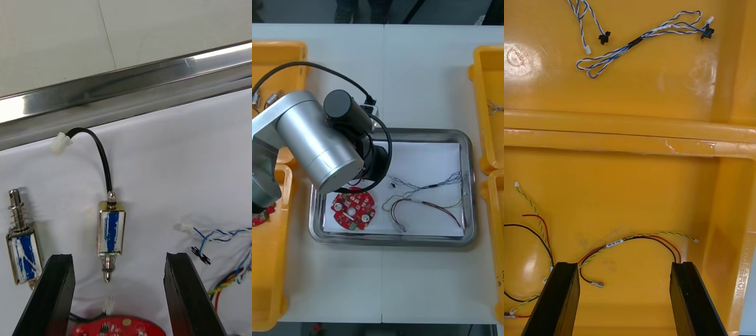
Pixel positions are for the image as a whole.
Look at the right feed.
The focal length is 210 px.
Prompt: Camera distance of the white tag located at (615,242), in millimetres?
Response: Measured from the camera, the white tag located at (615,242) is 275mm away.

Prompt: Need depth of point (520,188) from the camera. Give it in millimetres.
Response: The estimated depth of point (520,188) from the camera is 255mm.

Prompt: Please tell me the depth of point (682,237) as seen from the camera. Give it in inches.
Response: From the viewpoint of this photo, point (682,237) is 11.1in away.

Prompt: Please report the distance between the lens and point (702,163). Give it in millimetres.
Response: From the lens, point (702,163) is about 262mm away.

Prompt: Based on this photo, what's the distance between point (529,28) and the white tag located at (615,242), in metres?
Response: The distance of point (529,28) from the white tag located at (615,242) is about 0.271m.

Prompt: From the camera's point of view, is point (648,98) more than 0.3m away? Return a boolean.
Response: false

